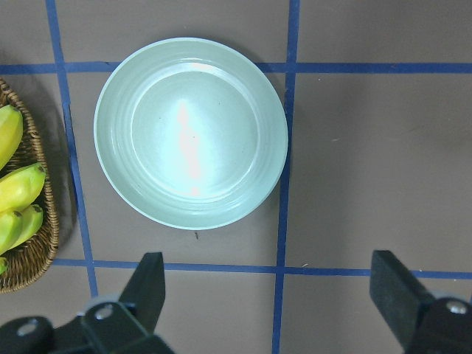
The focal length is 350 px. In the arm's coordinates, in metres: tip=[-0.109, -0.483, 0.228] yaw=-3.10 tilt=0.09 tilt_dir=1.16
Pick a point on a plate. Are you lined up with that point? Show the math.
Plate: pixel (190, 136)
Spot straight below the gripper: (265, 155)
Gap right in the image ≈ -0.079 m
Gap up in the image ≈ 0.019 m
Image right, in the arm's axes = (cos(yaw), sin(yaw)) = (cos(-3.10), sin(-3.10)) = (-0.999, -0.042)
Image up, in the arm's axes = (-sin(yaw), cos(yaw)) = (0.042, -0.999)
Move = gap right * image right + gap up * image up = -0.079 * (-0.999, -0.042) + 0.019 * (0.042, -0.999) = (0.080, -0.016) m
New position = tip + move = (-0.109, -0.483) + (0.080, -0.016) = (-0.029, -0.499) m
Length of the move = sqrt(0.080^2 + (-0.016)^2) = 0.082 m
Lined up (within 0.02 m)? 0.082 >= 0.02, so no
